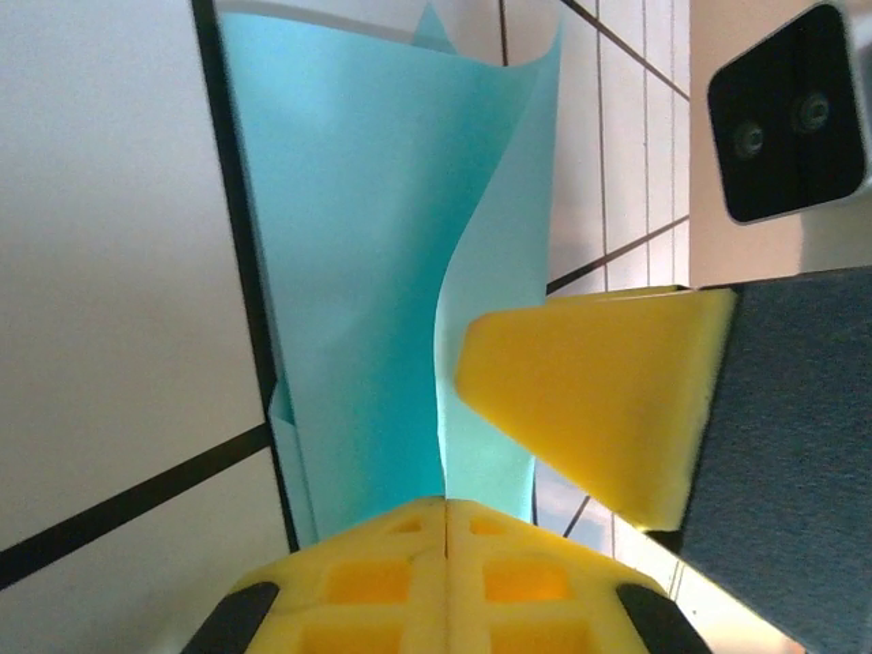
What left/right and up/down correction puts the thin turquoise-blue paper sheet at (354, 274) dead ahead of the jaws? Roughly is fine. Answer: Left: 2 centimetres, up: 4 centimetres.
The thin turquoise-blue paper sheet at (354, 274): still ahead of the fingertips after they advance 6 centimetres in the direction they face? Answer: Nope.
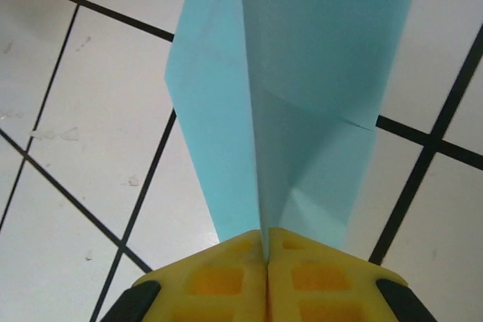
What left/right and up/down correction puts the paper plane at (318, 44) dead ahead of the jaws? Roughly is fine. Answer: Right: 2 centimetres, up: 4 centimetres.
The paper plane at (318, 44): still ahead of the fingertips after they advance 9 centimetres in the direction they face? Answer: Nope.
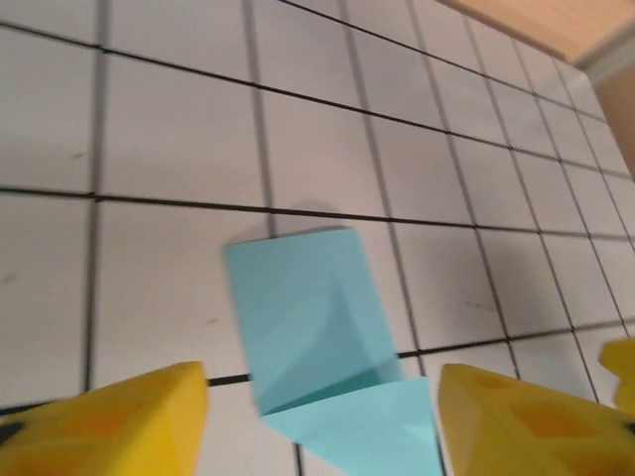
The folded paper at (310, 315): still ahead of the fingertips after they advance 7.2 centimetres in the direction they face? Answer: Yep.
